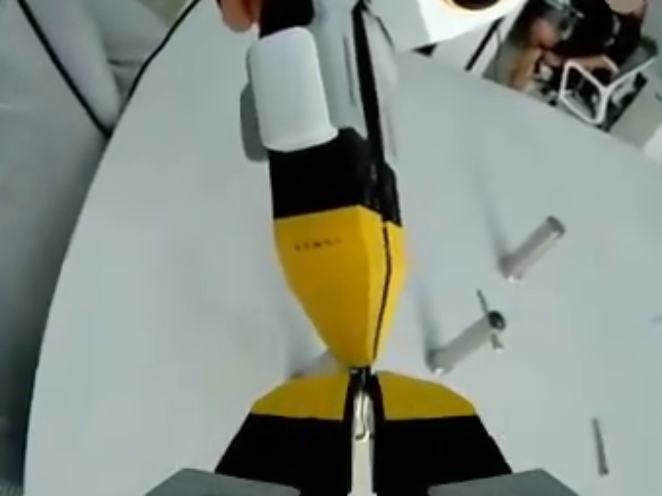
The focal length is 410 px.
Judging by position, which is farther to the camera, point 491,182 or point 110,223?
point 491,182

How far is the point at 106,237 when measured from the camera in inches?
8.94

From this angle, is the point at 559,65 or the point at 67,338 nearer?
the point at 67,338

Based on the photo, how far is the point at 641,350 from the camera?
340mm

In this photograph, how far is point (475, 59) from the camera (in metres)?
1.80

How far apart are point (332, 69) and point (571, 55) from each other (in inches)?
91.62

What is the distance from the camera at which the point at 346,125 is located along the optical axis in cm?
10.0

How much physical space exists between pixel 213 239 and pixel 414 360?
5.83 inches

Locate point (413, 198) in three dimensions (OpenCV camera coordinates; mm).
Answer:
(70, -42, 349)

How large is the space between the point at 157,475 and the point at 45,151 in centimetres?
20.5

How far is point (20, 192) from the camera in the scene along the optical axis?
0.657 ft

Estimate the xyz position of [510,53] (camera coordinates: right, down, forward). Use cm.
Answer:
(99.7, -104.5, 195.2)

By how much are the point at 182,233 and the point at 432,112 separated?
1.093ft

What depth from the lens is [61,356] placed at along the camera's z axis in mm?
178

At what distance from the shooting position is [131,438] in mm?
171

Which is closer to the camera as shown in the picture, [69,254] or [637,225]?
[69,254]

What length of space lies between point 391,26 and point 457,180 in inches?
10.55

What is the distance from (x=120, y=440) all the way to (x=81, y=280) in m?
0.09

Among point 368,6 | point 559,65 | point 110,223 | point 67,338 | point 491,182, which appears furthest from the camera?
point 559,65

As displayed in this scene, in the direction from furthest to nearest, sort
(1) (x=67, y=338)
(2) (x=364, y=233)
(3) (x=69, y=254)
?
(3) (x=69, y=254)
(1) (x=67, y=338)
(2) (x=364, y=233)

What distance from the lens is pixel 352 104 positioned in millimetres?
102

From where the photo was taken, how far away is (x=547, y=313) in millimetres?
323

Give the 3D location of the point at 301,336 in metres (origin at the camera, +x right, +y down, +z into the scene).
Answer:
(-0.017, 0.052, 0.239)
